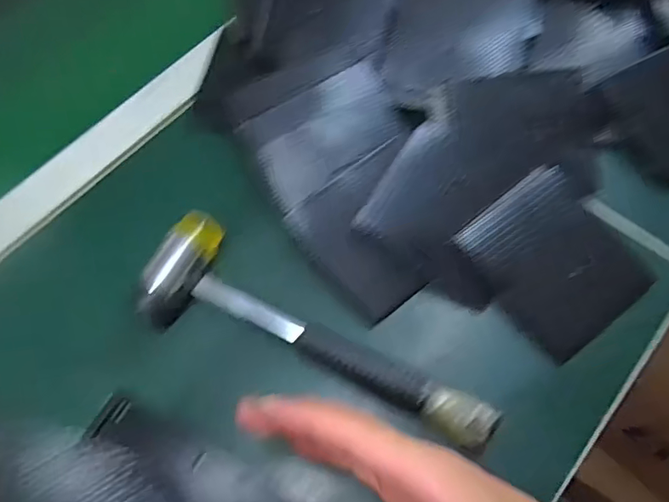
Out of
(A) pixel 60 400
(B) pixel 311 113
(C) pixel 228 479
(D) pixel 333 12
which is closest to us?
(C) pixel 228 479

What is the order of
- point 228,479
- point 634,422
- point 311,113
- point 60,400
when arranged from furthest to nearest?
point 634,422, point 311,113, point 60,400, point 228,479

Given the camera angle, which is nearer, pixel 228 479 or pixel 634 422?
pixel 228 479

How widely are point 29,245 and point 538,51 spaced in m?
0.429

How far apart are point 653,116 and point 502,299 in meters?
0.202

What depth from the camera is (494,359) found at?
0.384 m

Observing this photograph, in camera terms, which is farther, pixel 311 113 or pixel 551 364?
pixel 311 113

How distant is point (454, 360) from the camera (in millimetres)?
385

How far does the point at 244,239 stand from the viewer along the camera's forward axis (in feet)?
1.359

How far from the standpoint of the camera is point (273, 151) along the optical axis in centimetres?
42.8

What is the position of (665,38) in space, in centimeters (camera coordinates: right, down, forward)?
(28.0, -18.0, 47.2)

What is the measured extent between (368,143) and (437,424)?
0.212 m

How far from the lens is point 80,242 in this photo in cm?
41.3

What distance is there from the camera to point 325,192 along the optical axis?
415mm

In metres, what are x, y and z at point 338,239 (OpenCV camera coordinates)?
(0.003, -0.008, 0.399)

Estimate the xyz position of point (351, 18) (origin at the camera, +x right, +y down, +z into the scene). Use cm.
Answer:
(1.5, -20.6, 49.2)

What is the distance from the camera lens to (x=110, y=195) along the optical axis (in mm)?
434

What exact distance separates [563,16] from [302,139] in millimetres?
251

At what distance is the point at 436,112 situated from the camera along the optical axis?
1.423ft

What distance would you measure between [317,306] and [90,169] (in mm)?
216

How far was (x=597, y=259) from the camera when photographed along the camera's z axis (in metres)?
0.398

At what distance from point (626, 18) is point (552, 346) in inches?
11.89

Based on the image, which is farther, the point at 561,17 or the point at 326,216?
the point at 561,17
